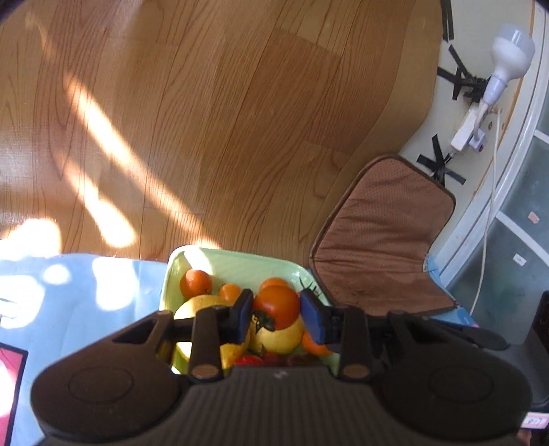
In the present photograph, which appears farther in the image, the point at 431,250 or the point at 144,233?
the point at 431,250

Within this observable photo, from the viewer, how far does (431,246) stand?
64.6 cm

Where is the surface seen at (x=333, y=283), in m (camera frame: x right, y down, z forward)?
(0.088, 0.079, 0.408)

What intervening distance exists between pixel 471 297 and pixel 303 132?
67.7 centimetres

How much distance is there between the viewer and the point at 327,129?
31.0 cm

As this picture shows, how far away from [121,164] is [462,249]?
0.818 m

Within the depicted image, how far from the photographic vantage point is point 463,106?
379mm

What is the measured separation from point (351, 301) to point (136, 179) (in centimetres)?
35.3

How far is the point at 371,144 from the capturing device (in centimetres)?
34.9

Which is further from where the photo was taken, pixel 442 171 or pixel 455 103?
pixel 442 171

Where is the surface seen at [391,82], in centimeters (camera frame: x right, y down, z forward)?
(15.4, -21.1, 28.2)

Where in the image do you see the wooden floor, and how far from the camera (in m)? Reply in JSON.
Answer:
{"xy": [206, 120], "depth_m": 0.261}

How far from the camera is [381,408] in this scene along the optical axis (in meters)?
0.045

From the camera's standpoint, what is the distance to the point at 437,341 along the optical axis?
0.238 feet

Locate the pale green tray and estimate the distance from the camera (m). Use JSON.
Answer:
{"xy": [178, 271], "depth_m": 0.262}

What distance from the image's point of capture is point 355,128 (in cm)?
32.0

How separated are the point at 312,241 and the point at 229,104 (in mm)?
276

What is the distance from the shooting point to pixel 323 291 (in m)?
0.396

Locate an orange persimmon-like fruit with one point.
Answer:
[277, 305]

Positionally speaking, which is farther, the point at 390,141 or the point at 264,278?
the point at 390,141
